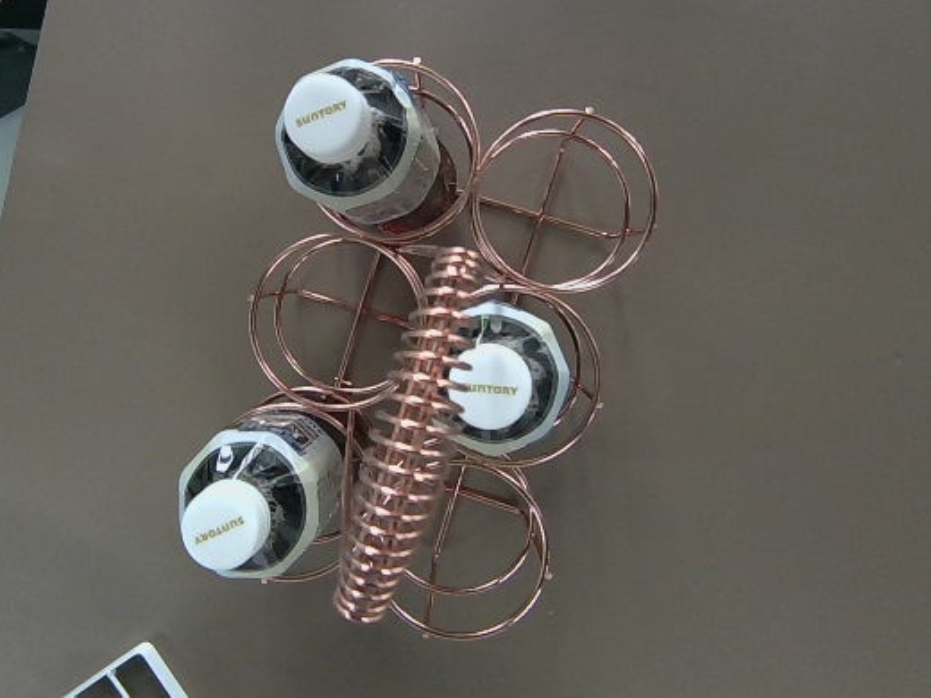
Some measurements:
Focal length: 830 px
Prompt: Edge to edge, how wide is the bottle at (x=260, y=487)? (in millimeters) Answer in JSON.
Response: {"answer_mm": 61}

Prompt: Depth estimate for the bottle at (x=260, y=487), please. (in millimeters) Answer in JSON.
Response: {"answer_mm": 343}

